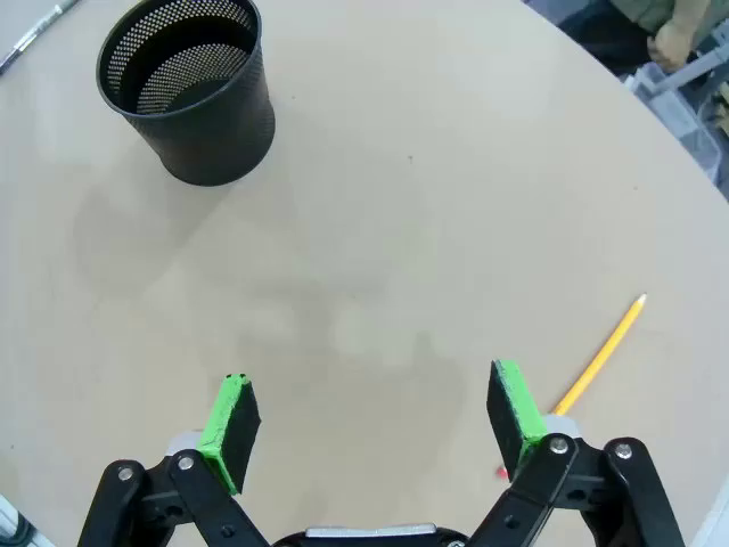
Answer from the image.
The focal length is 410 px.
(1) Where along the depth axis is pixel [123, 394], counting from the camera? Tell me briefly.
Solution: About 8.8 inches.
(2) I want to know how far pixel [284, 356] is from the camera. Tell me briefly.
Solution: Maybe 9.4 inches.
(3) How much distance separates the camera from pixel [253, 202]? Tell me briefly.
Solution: I'd estimate 9.6 inches.
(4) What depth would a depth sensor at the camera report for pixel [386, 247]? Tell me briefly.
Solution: I'd say 10.0 inches.
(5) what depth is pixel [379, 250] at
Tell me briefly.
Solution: I'd say 10.0 inches.
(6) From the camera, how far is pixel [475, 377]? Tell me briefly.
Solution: Approximately 10.0 inches.
